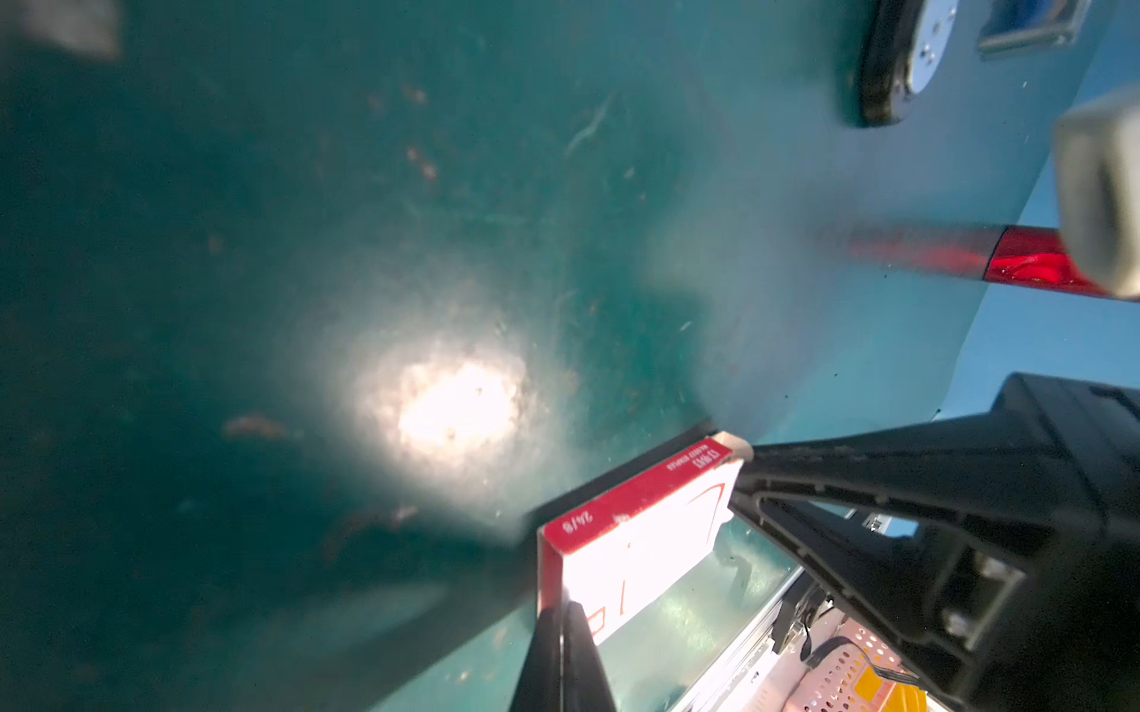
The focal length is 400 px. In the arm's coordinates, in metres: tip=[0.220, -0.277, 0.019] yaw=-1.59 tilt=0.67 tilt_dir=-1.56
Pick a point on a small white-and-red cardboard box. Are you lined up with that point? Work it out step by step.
Small white-and-red cardboard box: at (623, 544)
Where the gripper would land if it went straight down: (533, 591)
Offset right in the picture ≈ 0.019 m
Offset up in the picture ≈ 0.012 m
Picture right, in the arm's axes = (cos(yaw), sin(yaw)) = (cos(-1.59), sin(-1.59)) = (-0.019, -1.000)
Picture up, in the arm's axes = (-sin(yaw), cos(yaw)) = (1.000, -0.019)
Move = offset right · picture right + offset up · picture up = 0.019 · (-0.019, -1.000) + 0.012 · (1.000, -0.019) = (0.012, -0.019) m
Goal = tip + move = (0.220, -0.277) + (0.012, -0.019) = (0.232, -0.296) m
Length of the move = √(0.012² + (-0.019)²) = 0.022 m
Lined up (within 0.02 m)? 0.022 ≥ 0.02, so no
